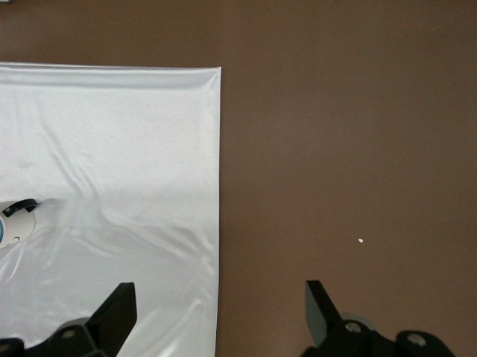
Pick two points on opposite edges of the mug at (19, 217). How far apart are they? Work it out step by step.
Physical span ~ 8.0 cm
Edge pixels: (19, 201), (19, 240)
Span in pixels = 240 - 201 = 39 px
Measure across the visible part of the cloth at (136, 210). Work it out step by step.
Physical span ~ 39.1 cm
Edge pixels: (36, 209), (217, 211)
Span in pixels = sqrt((217 - 36)**2 + (211 - 209)**2) = 181 px
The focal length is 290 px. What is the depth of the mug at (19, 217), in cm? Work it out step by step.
Distance from the camera = focal length * physical span / span in pixels = 290 * 8.0 / 39 = 59.5 cm
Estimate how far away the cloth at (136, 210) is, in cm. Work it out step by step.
Distance from the camera = focal length * physical span / span in pixels = 290 * 39.1 / 181 = 62.6 cm
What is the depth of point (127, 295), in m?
0.139
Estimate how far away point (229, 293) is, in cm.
62.9
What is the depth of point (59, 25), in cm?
58.7
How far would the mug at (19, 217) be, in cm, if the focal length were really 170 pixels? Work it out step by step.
Distance from the camera = focal length * physical span / span in pixels = 170 * 8.0 / 39 = 34.9 cm
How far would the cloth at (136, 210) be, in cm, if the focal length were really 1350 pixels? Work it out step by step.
Distance from the camera = focal length * physical span / span in pixels = 1350 * 39.1 / 181 = 291.6 cm
